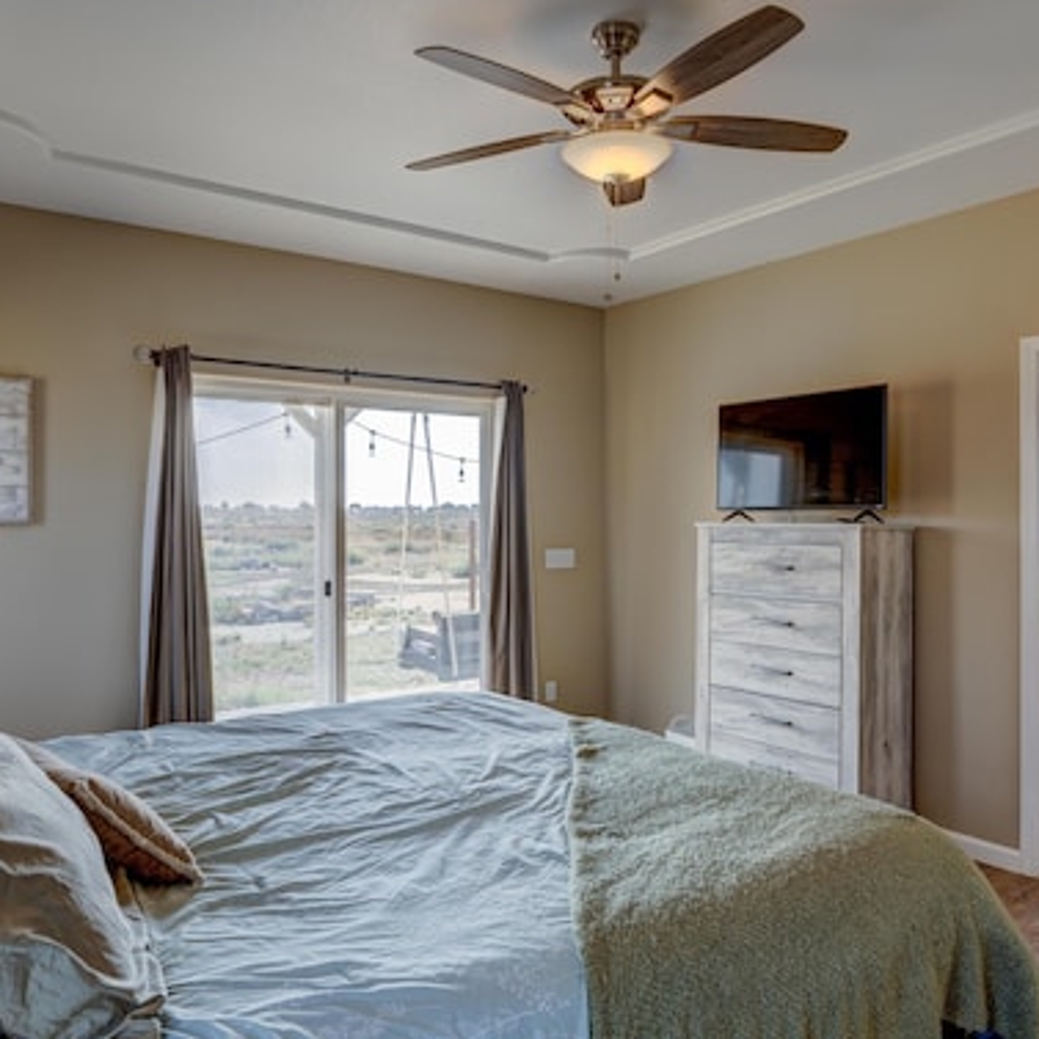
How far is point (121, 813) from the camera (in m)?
1.710
